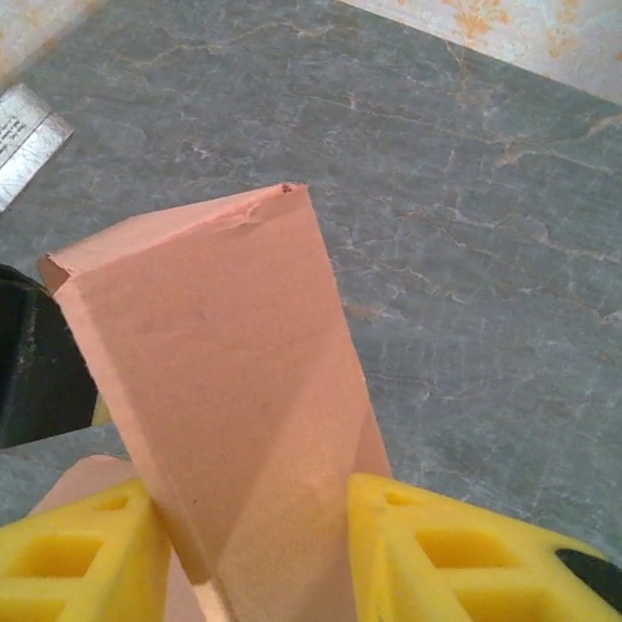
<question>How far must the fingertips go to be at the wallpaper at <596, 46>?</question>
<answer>42.1 centimetres</answer>
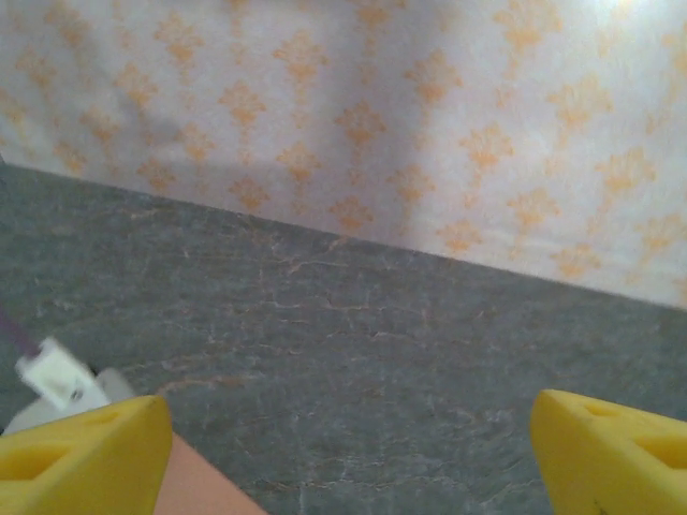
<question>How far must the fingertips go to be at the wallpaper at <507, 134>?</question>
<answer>42.1 centimetres</answer>
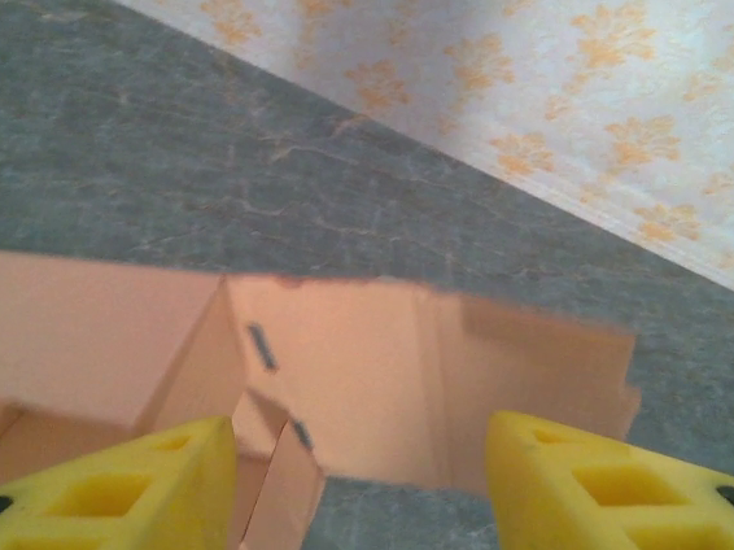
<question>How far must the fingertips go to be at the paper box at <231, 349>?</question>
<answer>4.2 centimetres</answer>
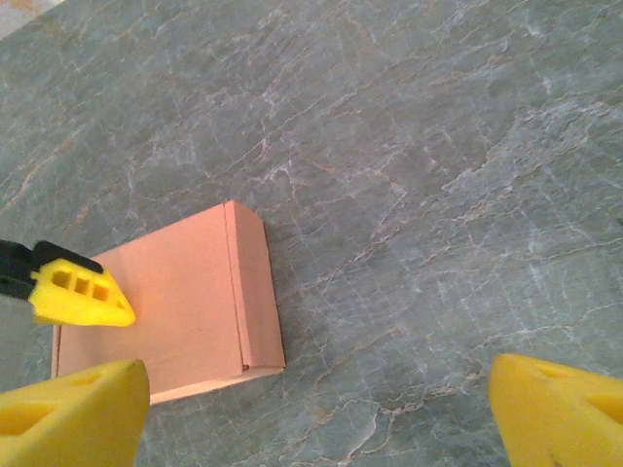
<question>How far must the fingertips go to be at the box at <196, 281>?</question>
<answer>14.9 centimetres</answer>
